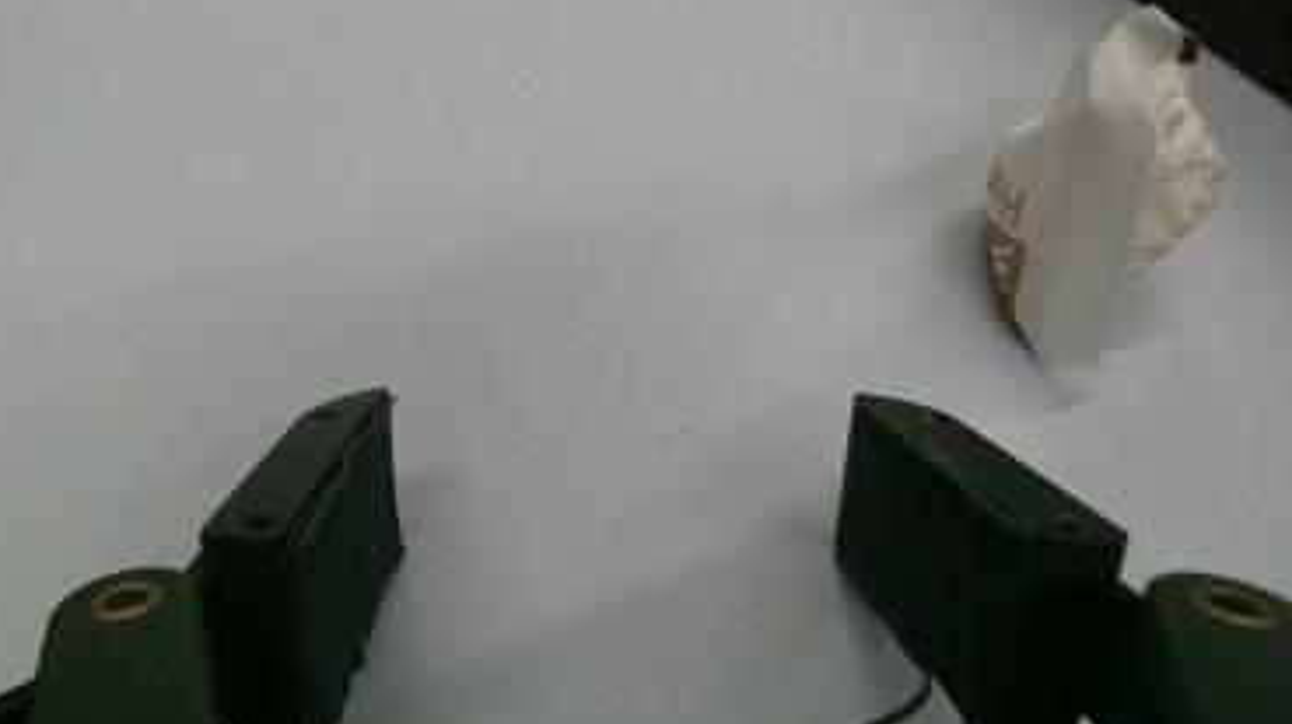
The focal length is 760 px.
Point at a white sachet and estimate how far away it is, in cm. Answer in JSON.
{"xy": [1108, 169], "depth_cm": 10.2}
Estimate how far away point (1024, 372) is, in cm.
12.0
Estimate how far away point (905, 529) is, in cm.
7.9
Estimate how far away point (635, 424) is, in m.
0.116
